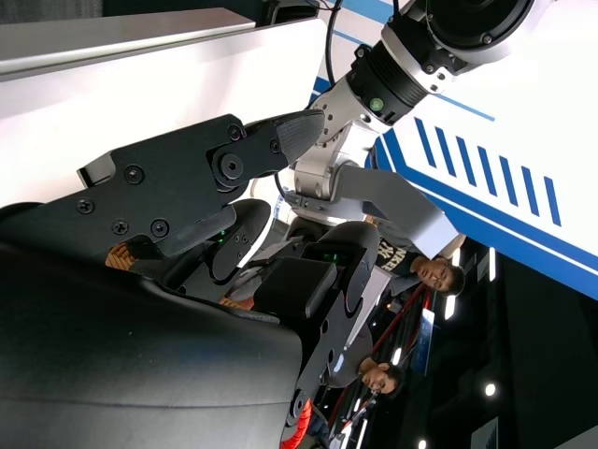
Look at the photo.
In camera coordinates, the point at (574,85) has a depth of 0.85 meters.
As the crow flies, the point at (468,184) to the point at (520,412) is 2.70 meters.
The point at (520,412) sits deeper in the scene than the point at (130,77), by 2.63 meters.
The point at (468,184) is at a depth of 1.13 meters.
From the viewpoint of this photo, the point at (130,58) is 0.26 meters away.
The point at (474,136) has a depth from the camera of 1.04 meters.
